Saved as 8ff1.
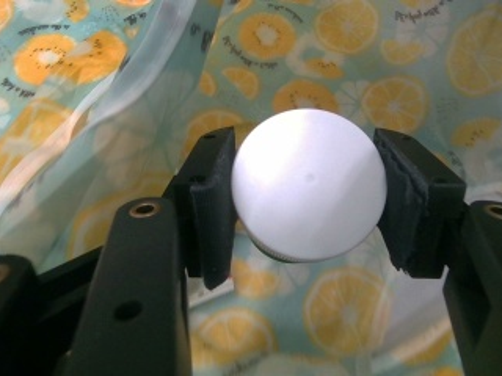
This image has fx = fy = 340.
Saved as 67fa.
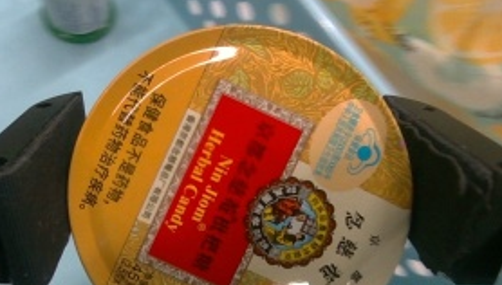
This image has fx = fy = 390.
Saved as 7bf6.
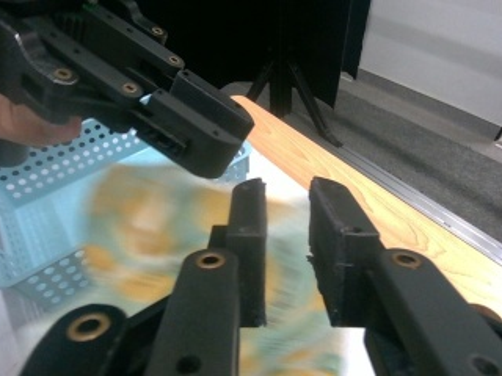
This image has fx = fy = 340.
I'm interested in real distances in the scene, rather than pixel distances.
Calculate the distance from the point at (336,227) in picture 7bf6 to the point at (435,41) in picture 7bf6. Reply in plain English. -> Straight-line distance, the point at (336,227) in picture 7bf6 to the point at (435,41) in picture 7bf6: 177.0 centimeters.
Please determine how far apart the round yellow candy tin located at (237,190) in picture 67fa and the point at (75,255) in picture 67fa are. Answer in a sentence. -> The distance from the round yellow candy tin located at (237,190) in picture 67fa to the point at (75,255) in picture 67fa is 13.6 centimeters.
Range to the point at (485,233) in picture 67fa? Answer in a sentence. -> From the lens, the point at (485,233) in picture 67fa is about 7.0 centimeters away.
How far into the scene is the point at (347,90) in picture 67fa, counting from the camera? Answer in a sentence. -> Relative to the camera, the point at (347,90) in picture 67fa sits at a depth of 7.6 centimeters.
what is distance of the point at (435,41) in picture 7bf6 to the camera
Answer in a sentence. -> Measured from the camera, the point at (435,41) in picture 7bf6 is 150.3 centimeters away.
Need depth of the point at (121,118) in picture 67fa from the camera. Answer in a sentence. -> Along the camera's viewing axis, the point at (121,118) in picture 67fa is 7.1 centimeters out.
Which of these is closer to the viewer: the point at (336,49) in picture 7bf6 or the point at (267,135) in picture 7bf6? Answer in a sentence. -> For the point at (336,49) in picture 7bf6 versus the point at (267,135) in picture 7bf6, closer to the camera is the point at (267,135) in picture 7bf6.
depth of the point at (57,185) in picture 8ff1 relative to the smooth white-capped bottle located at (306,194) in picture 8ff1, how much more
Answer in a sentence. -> Behind the smooth white-capped bottle located at (306,194) in picture 8ff1, at a greater camera distance, sits the point at (57,185) in picture 8ff1, by 3.1 centimeters.
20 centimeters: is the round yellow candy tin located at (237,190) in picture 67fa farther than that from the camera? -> Nope
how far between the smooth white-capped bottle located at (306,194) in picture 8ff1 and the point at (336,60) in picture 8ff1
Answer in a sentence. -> A string stretched from the smooth white-capped bottle located at (306,194) in picture 8ff1 to the point at (336,60) in picture 8ff1 would measure 21.6 centimeters.
